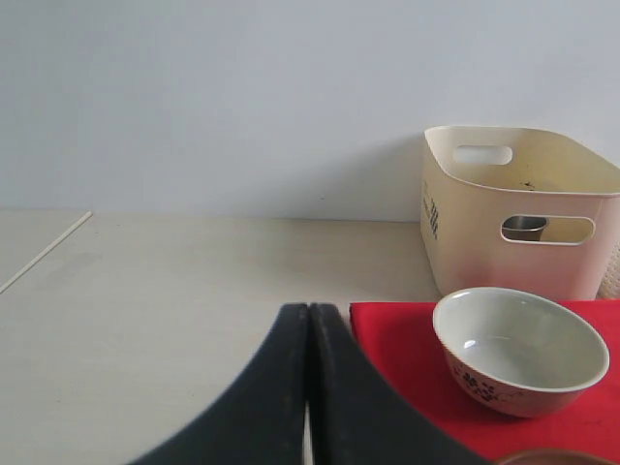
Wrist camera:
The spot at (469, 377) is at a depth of 13.1in.
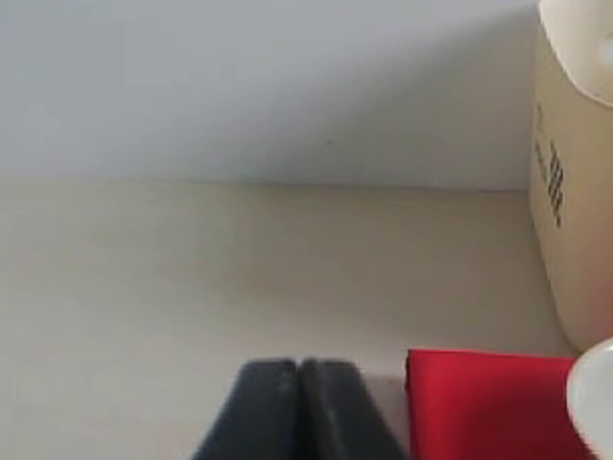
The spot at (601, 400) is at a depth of 16.5in.
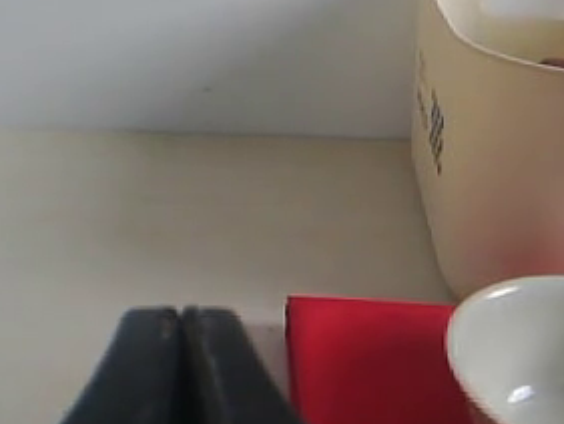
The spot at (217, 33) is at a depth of 26.3in.
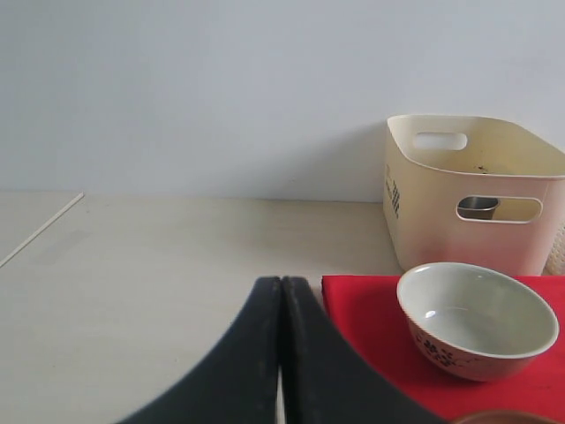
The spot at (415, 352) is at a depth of 14.6in.
